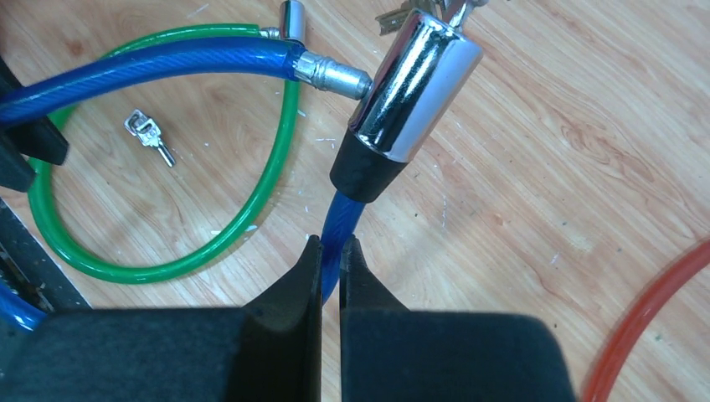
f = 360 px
<question>Depth ordering question: the surface at (x=691, y=333) in front of the surface at (x=658, y=48) relative to the camera? (yes/no)</question>
<answer>yes</answer>
<question>Tell me if the surface at (x=558, y=73) is beyond 0.2 m from the camera. (yes/no)</question>
<answer>yes</answer>
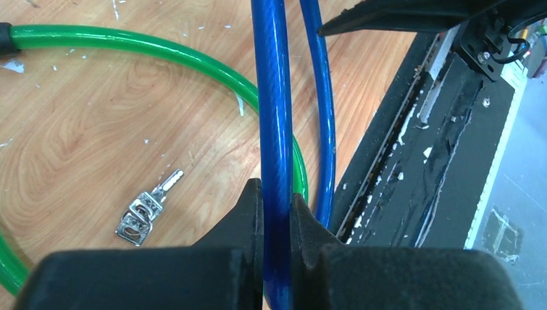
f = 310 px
<question>Depth ordering question: the surface at (x=434, y=193) in front of the surface at (x=32, y=65) relative to the camera? (yes/no)</question>
<answer>no</answer>
<question>Tell me if the surface at (x=12, y=148) is beyond 0.11 m from the camera. (yes/no)</question>
<answer>yes</answer>
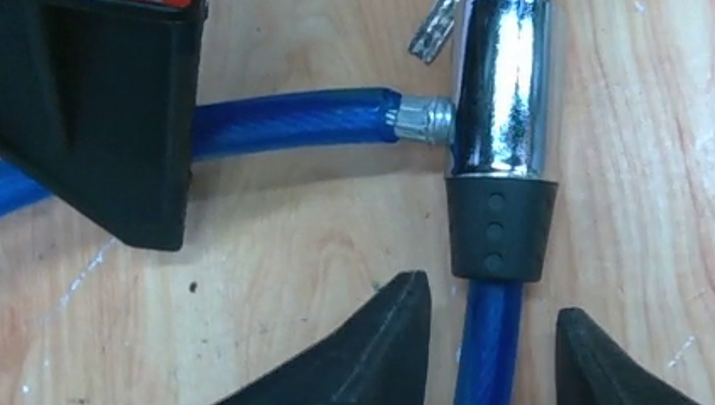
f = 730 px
<question>Depth ordering question: the surface at (x=366, y=336) in front of the surface at (x=278, y=351) relative to the camera? (yes/no)</question>
<answer>yes</answer>
<question>Tell me if the surface at (x=570, y=221) is beyond 0.3 m from the camera. (yes/no)</question>
<answer>no</answer>
